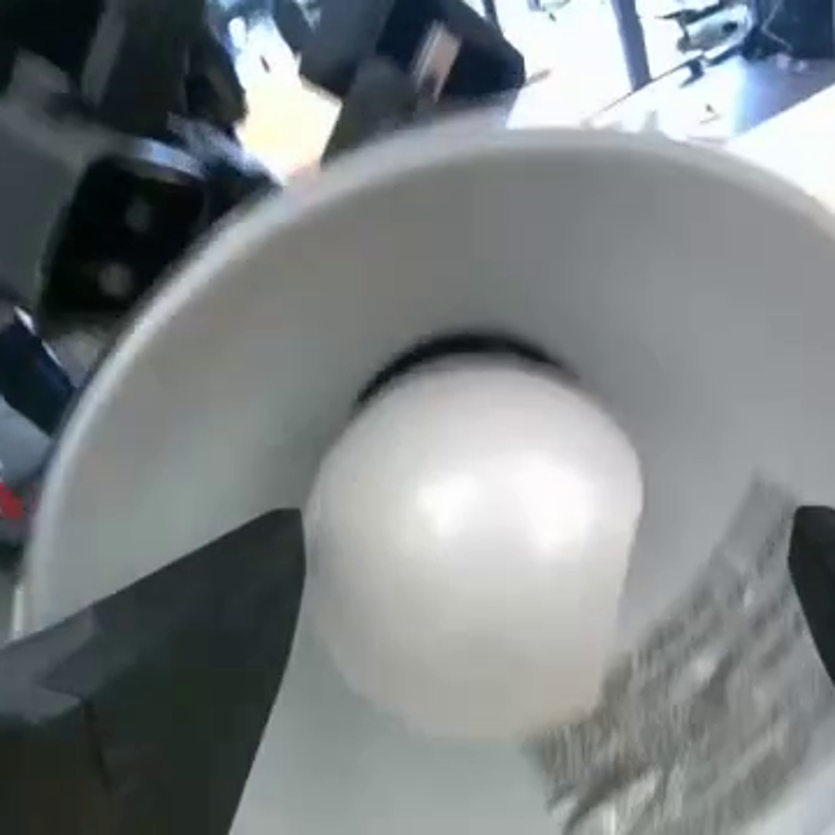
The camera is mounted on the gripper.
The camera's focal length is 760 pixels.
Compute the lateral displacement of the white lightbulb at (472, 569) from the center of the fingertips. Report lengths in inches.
0.6 inches left
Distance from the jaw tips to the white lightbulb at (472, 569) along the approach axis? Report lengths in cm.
0.5 centimetres
